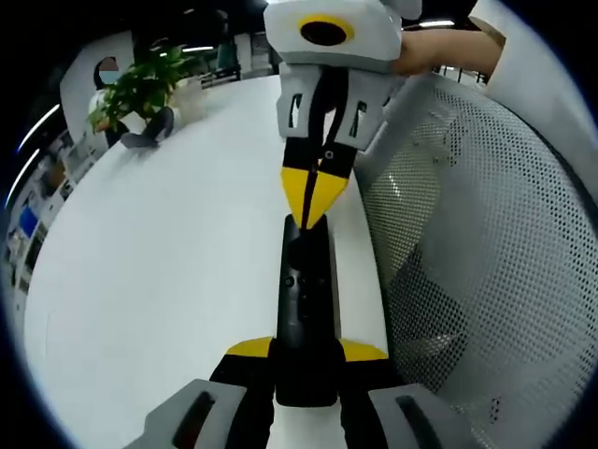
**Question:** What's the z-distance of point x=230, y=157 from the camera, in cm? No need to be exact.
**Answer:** 27 centimeters

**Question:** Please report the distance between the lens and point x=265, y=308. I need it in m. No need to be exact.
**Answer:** 0.15 meters

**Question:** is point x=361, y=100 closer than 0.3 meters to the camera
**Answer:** yes

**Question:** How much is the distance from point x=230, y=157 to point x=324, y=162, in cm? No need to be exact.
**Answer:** 20 centimeters

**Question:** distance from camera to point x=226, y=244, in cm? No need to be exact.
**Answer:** 18 centimeters

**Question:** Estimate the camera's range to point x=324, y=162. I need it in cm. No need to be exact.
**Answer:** 14 centimeters

